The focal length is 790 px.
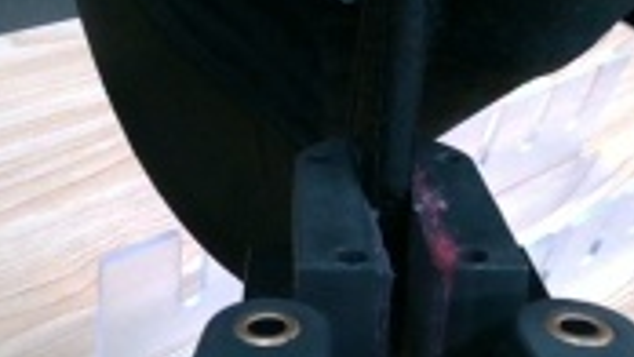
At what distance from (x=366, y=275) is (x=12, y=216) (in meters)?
0.28

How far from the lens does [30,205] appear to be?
33.6 centimetres

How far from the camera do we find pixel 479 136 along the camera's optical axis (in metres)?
0.36

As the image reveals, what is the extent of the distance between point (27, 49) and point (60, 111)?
0.183 ft

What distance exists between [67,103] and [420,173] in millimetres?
320

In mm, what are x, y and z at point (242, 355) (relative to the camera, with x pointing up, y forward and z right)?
(-15, 69, -7)

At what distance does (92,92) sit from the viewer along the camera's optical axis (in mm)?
401

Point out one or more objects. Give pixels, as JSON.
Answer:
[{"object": "clear plastic rack", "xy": [599, 180]}]

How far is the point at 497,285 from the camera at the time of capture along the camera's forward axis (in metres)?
0.08

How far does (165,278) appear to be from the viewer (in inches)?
10.18

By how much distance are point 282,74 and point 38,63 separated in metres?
0.31

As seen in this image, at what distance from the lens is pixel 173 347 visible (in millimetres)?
288

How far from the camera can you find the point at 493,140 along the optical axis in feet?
1.23

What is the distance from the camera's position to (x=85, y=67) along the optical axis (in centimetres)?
41.5

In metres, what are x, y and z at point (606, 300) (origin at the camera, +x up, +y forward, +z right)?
(-0.055, 0.360, 0.130)
